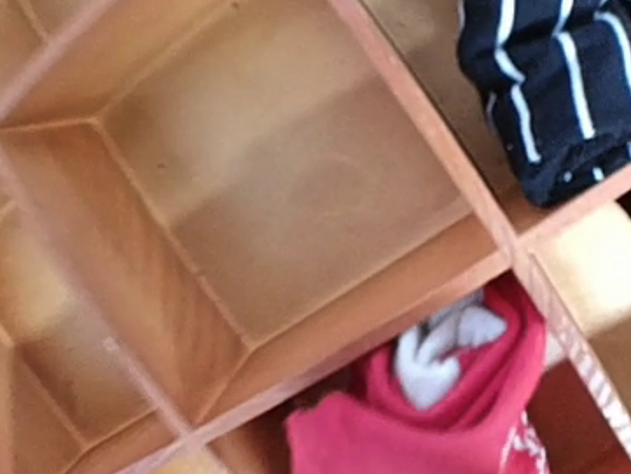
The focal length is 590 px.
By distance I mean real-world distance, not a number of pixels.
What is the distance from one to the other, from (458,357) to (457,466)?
2.1 centimetres

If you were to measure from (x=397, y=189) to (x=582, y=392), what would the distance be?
0.081 meters

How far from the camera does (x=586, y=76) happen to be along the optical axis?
0.301 feet

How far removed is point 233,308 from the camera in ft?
0.558

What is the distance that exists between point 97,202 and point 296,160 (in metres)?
0.054

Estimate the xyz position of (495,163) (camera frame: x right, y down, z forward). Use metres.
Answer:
(0.045, -0.018, 0.142)

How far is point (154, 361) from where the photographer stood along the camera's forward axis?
132 mm

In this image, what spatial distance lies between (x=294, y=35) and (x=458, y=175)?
0.228 feet

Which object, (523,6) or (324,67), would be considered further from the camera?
(324,67)

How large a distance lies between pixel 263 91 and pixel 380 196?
4.2 centimetres

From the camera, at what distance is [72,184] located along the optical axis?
142 mm

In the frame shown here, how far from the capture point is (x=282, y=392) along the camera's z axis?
0.396ft

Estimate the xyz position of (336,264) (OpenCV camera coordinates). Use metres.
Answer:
(0.006, 0.008, 0.160)

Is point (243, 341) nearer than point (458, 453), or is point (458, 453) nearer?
point (458, 453)

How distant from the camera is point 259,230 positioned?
163mm

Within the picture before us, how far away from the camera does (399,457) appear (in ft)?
0.356

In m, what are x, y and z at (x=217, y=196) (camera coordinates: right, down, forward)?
(-0.028, -0.011, 0.163)

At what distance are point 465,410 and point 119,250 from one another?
9.2 centimetres

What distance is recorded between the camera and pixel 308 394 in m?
0.127

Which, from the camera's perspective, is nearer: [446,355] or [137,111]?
[446,355]

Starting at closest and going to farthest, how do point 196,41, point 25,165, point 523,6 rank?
point 523,6 → point 25,165 → point 196,41

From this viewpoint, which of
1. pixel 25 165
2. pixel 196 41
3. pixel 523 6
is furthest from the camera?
pixel 196 41

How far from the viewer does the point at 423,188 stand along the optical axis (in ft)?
0.494
